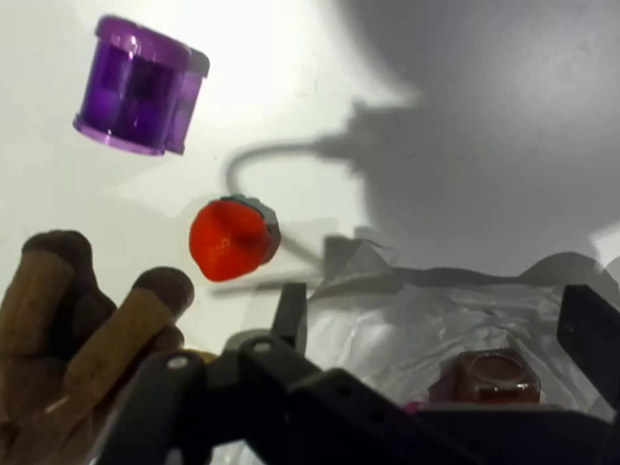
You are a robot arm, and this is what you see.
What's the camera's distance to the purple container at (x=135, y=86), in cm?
23.5 cm
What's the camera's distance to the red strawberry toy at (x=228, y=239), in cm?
26.1 cm
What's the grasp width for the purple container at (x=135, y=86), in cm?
5.7 cm
